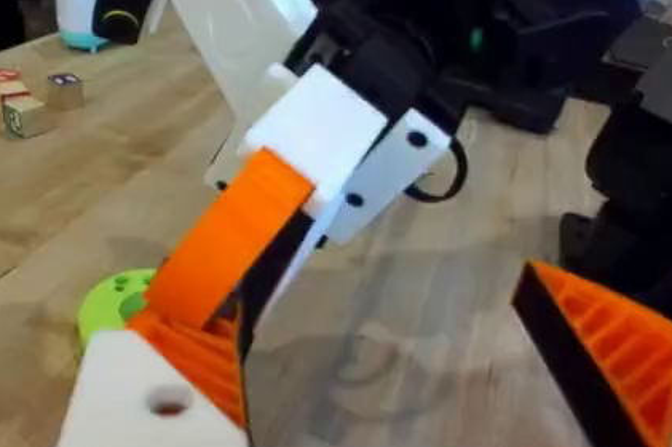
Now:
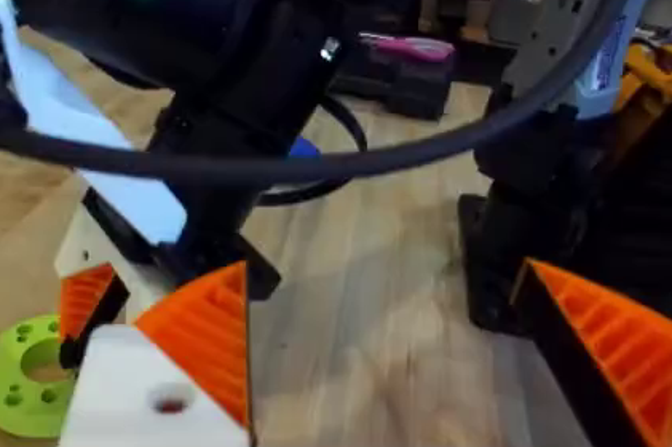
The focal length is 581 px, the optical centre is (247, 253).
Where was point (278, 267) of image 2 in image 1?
[365, 260]
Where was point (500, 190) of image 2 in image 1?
[611, 211]
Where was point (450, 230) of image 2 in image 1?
[549, 247]
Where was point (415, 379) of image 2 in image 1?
[495, 389]
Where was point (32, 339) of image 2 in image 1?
[129, 289]
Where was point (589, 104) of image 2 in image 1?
out of view
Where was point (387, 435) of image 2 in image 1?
[460, 439]
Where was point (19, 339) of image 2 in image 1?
[117, 288]
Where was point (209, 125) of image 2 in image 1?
hidden
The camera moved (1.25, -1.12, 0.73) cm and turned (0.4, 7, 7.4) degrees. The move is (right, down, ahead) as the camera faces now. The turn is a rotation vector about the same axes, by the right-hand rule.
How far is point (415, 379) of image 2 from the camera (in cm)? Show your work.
In image 1: (495, 389)
Lens distortion: small
Without the rotation = (495, 389) rotated by (-0.4, -7, -7.4) degrees = (430, 360)
Parallax in y = 360 - 379 = -19 px
Pixels from centre = 360 - 253 = 107 px
Depth = (focal length * move down - pixels from centre * move ahead) / parallax = (581 * (-1.12) - 107 * 0.73) / (-19) = (-650.72 - 78.11) / (-19) = -728.83 / (-19) = 38.4 cm
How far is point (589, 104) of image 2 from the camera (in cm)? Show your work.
In image 1: out of view, so can't triangulate
Depth ≈ 38.2 cm
